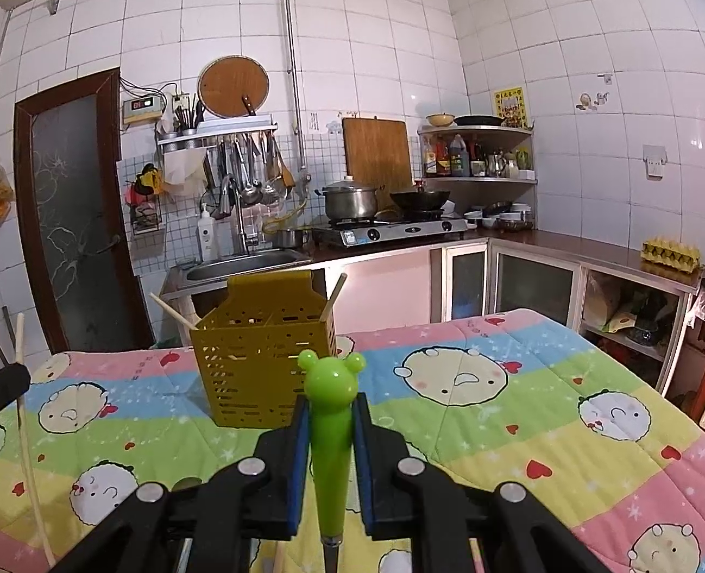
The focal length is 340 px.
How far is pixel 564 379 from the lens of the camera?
36.6 cm

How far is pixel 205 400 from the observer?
0.40 metres

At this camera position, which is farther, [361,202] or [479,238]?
[479,238]

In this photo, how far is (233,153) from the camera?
58.04 inches

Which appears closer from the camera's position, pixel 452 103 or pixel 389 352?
pixel 389 352

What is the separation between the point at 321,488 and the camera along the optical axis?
0.11 m

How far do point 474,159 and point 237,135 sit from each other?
1.42 meters

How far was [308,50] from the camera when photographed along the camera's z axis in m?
1.57

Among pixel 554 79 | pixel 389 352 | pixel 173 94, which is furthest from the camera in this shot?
pixel 554 79

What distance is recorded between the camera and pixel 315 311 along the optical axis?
0.40 meters

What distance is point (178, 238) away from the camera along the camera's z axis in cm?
149.7

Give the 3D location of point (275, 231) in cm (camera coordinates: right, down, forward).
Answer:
(-39.0, -28.8, 167.1)

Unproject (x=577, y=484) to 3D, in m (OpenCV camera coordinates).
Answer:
(0.213, 0.174, 0.216)

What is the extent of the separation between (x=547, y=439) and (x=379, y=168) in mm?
1830

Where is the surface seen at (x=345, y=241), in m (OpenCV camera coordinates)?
(-0.029, -0.181, 1.353)

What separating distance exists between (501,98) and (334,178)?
134.1 centimetres

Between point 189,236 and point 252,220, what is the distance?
1.084 ft

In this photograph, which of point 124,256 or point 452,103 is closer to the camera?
point 124,256

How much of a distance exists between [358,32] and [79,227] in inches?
77.47

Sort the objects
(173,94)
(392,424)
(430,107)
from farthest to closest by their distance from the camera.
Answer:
(430,107), (173,94), (392,424)

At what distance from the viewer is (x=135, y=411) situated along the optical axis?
370 millimetres

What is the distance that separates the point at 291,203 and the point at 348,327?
723mm

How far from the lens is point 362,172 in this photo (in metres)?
1.86
